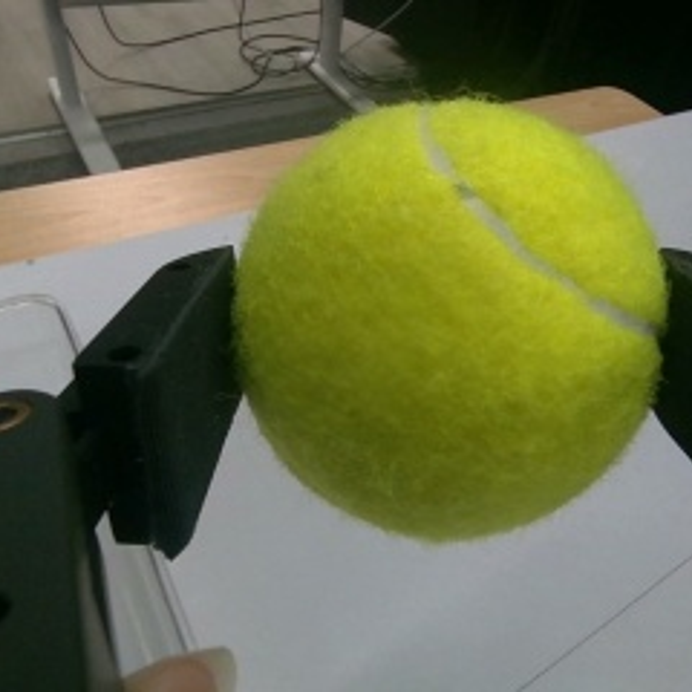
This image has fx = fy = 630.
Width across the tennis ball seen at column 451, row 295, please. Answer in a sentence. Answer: The physical width of the tennis ball seen at column 451, row 295 comes out to 2.6 inches.
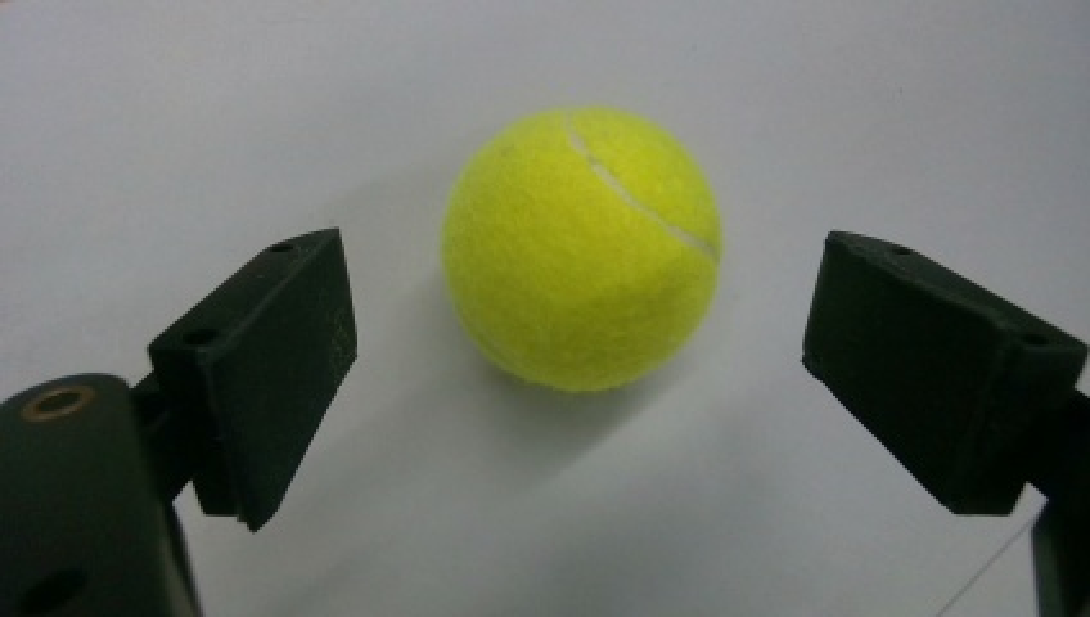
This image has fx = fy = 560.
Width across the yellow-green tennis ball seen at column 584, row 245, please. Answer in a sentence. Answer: The physical width of the yellow-green tennis ball seen at column 584, row 245 comes out to 2.4 inches.
